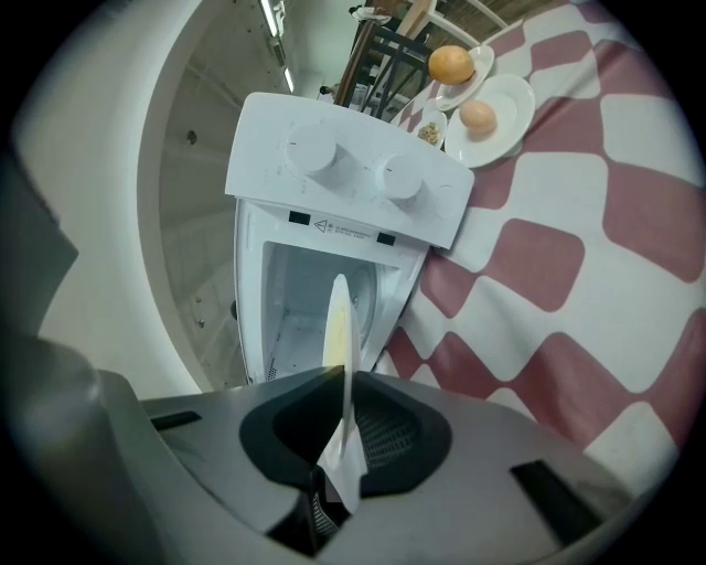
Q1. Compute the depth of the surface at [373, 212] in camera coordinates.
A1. The surface at [373, 212] lies at roughly 0.143 m from the camera.

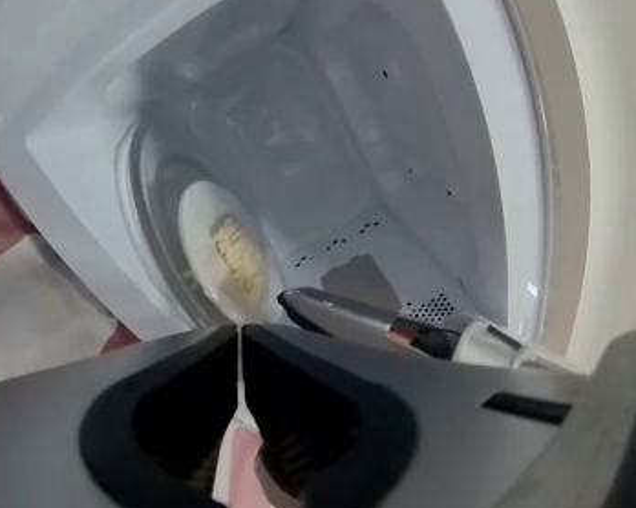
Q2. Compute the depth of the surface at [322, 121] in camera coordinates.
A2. The surface at [322, 121] lies at roughly 0.328 m from the camera.

